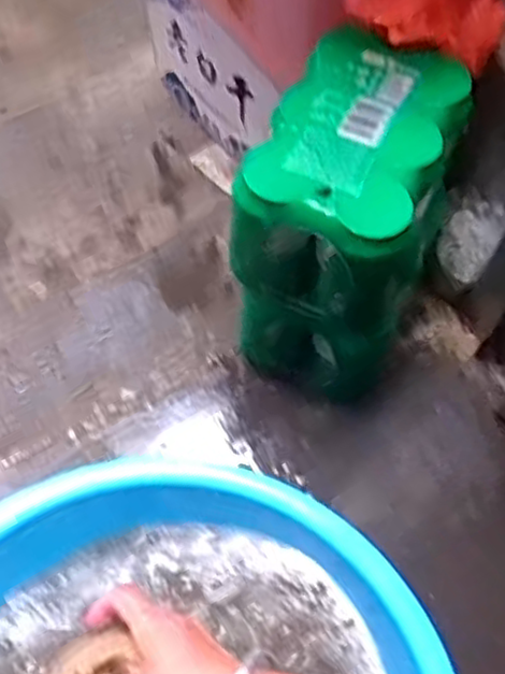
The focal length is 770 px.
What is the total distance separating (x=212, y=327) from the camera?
2.403 ft

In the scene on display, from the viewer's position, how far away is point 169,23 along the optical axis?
962mm

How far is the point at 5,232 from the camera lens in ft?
3.045

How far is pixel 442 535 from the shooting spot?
0.657 metres

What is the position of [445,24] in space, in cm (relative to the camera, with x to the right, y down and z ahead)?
(14.0, -22.7, 57.1)

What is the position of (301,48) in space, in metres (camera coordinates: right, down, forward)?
(0.042, -0.246, 0.667)

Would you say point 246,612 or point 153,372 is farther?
point 153,372

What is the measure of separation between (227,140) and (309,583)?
61.3 centimetres

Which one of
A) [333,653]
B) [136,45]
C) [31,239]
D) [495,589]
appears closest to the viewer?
[333,653]

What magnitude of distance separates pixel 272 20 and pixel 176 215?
304mm

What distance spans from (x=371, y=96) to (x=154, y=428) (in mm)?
330

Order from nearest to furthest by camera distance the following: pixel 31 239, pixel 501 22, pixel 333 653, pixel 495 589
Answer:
1. pixel 333 653
2. pixel 501 22
3. pixel 495 589
4. pixel 31 239

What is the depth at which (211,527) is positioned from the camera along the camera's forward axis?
0.568 metres

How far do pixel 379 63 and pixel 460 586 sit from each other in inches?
16.68

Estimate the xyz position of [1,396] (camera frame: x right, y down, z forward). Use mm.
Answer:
(-228, 54, 692)

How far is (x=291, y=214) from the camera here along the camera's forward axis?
0.522 meters

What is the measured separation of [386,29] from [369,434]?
33.3 centimetres

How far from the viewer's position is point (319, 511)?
526 mm

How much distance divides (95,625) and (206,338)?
29.0 centimetres

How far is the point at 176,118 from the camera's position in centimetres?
104.0

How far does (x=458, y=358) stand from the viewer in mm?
728

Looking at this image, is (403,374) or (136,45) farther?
(136,45)
